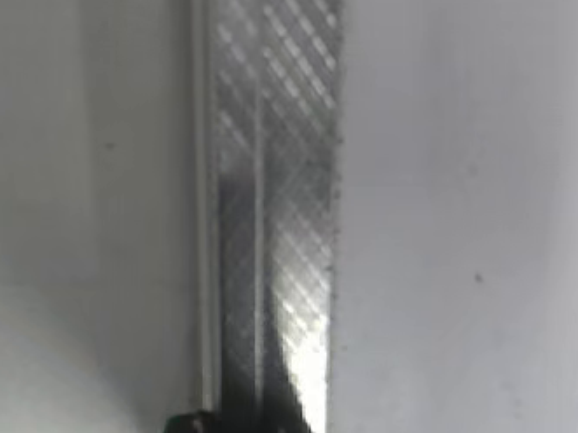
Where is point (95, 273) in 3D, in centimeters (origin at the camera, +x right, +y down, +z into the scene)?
(-2.7, 0.8, 11.9)

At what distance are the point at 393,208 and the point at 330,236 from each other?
10 mm

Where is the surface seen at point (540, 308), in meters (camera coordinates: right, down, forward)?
(0.037, 0.014, 0.132)

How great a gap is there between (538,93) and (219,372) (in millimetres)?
58

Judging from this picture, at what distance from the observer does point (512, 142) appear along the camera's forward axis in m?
0.12

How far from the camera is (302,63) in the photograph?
0.358 ft

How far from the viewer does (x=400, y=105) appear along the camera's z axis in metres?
0.12

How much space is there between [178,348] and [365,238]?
1.25 inches

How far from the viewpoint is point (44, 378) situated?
0.397ft

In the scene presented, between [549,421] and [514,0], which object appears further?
[549,421]

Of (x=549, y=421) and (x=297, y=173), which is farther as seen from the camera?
(x=549, y=421)

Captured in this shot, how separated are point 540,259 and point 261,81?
2.01 inches

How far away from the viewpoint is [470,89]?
118 millimetres

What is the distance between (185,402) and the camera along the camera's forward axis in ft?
0.42

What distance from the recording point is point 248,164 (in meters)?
0.11

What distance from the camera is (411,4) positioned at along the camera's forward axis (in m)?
0.11

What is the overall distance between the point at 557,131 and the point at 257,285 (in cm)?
4.7

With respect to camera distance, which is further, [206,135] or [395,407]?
[395,407]

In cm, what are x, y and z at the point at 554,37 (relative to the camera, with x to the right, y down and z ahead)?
(3.5, -2.4, 12.0)

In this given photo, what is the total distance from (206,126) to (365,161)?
2.3 cm

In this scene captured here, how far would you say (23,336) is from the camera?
0.12 metres
